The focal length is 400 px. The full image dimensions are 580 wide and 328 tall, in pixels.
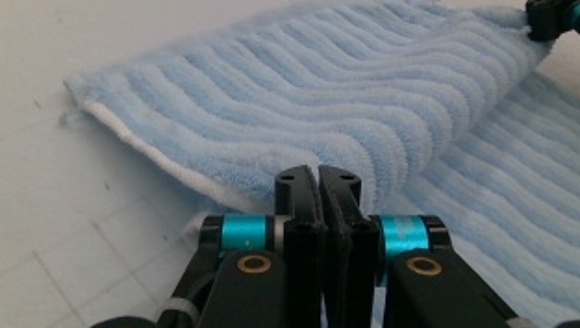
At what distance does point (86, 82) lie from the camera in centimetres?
18.3

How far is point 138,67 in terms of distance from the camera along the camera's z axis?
7.70 inches

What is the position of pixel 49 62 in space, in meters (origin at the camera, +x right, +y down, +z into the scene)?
(-0.116, -0.049, 0.191)

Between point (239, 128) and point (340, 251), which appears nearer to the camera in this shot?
point (340, 251)

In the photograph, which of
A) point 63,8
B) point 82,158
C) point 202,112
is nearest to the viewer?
point 82,158

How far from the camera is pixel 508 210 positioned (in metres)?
0.188

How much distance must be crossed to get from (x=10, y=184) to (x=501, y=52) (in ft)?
0.809

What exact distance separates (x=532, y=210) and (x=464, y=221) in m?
0.043

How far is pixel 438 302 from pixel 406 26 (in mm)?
254

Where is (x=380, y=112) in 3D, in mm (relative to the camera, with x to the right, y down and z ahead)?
(38, -22, 172)

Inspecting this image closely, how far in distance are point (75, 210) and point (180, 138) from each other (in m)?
0.049

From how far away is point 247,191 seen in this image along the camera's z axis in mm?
109

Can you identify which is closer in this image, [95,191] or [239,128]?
[95,191]

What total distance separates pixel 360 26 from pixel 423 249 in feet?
0.731

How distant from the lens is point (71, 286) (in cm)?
11.9

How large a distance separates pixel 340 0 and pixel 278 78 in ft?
0.392

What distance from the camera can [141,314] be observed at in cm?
11.8

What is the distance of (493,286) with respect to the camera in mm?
153

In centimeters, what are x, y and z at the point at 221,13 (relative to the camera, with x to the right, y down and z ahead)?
(-4.4, -9.7, 26.2)

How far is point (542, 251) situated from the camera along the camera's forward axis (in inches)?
6.89

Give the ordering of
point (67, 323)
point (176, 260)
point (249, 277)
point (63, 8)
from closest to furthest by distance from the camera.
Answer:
point (249, 277) < point (67, 323) < point (176, 260) < point (63, 8)

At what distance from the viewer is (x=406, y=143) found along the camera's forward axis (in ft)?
0.538

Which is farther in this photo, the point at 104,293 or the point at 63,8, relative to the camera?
the point at 63,8
